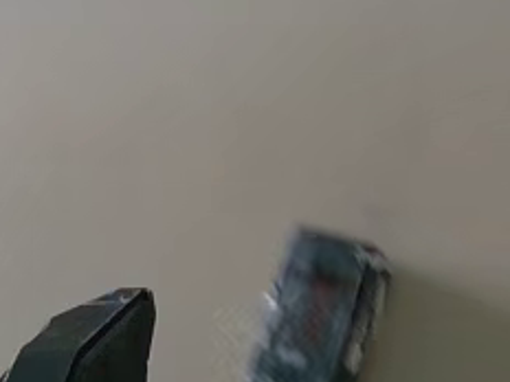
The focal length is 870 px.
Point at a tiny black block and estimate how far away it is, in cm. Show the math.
Pixel: (306, 354)
Endpoints: (257, 339), (359, 374)
Span in pixels = √((359 − 257)² + (374 − 339)²) = 108 px
Real span ≈ 1.9 cm
Depth = focal length × real span / span in pixels = 870 × 1.9 / 108 = 15.3 cm
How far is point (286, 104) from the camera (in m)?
0.172
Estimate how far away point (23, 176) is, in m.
0.184
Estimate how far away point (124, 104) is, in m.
0.181
